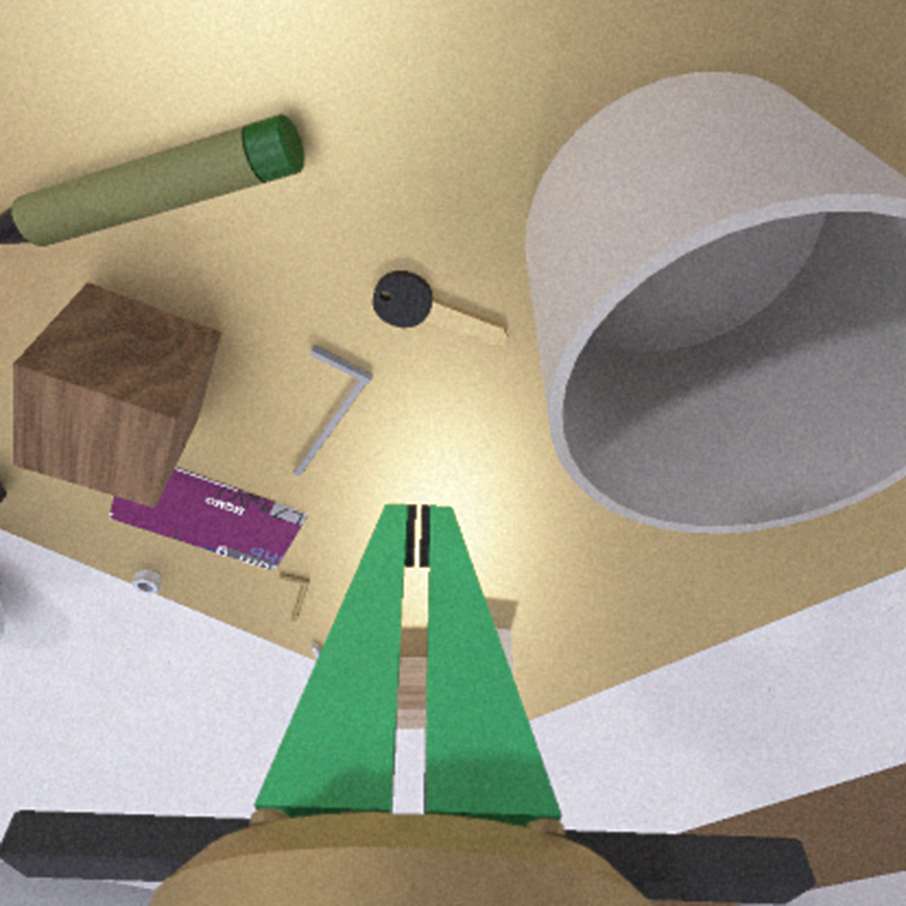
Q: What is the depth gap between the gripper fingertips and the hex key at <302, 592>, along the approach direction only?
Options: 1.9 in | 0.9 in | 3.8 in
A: 3.8 in
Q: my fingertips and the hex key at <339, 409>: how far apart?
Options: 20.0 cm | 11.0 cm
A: 11.0 cm
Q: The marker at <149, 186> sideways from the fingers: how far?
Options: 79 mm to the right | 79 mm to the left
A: 79 mm to the left
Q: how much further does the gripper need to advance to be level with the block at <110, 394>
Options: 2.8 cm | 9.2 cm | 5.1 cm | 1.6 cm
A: 5.1 cm
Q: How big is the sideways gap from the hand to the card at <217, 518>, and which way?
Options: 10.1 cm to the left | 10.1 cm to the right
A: 10.1 cm to the left
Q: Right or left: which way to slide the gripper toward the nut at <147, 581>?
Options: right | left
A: left
